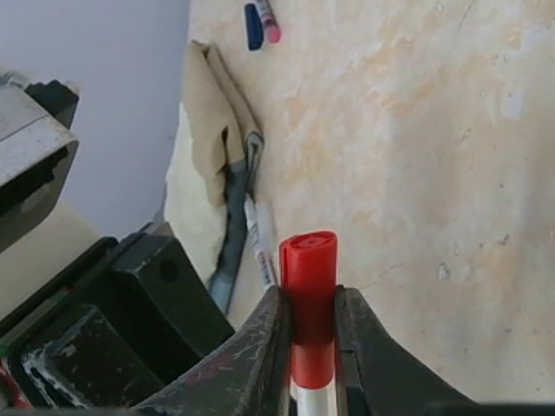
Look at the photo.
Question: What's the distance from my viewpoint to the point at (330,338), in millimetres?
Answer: ~145 millimetres

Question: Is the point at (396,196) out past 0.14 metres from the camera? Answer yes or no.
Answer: Yes

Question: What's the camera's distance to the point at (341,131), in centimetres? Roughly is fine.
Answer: ~38 centimetres

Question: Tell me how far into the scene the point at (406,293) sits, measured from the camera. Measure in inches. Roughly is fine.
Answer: ~12 inches

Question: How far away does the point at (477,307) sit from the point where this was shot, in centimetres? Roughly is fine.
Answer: ~26 centimetres

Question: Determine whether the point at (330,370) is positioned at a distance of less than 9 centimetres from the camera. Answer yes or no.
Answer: No

